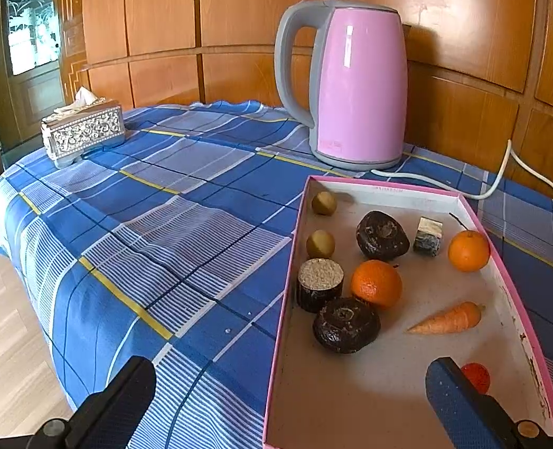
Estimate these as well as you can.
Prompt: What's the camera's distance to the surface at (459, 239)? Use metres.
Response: about 0.263 m

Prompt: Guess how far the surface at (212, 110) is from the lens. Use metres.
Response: about 0.753 m

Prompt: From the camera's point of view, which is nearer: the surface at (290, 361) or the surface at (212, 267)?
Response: the surface at (290, 361)

